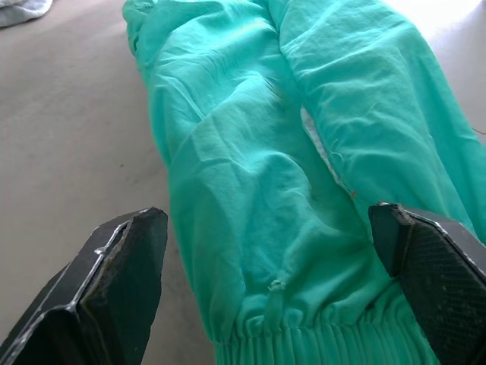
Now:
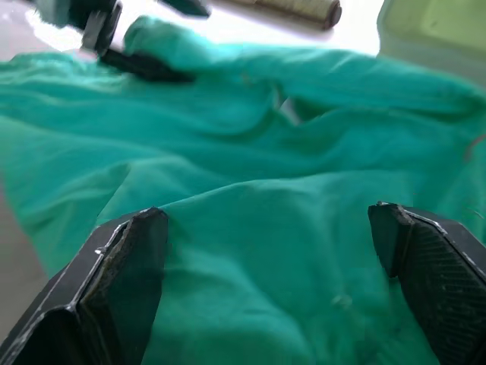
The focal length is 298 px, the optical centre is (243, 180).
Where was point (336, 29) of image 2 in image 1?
out of view
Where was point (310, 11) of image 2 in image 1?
out of view
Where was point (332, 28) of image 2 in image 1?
out of view
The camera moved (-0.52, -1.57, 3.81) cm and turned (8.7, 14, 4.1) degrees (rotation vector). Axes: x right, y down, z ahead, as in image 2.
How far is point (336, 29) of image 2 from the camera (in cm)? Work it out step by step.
In image 1: out of view, so can't triangulate
Depth ~ 38.0 cm
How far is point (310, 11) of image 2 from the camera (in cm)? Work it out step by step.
In image 1: out of view, so can't triangulate
Depth ~ 37.3 cm
